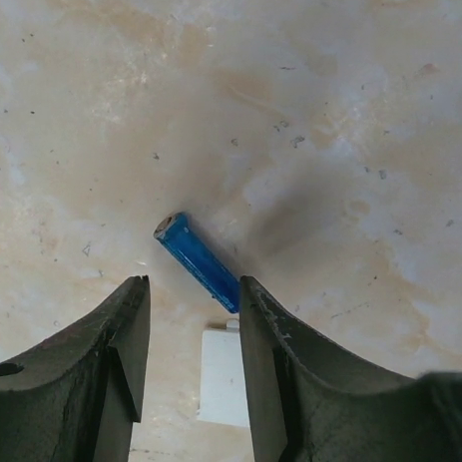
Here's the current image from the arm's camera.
How far must the end effector move forward until its tips are level with the blue battery at (175, 234)? Reply in plain English.
0.5 inches.
By how much, and which way, is the blue battery at (175, 234) off to the side of the gripper? Reply in plain English.
For the blue battery at (175, 234): 0.2 inches left.
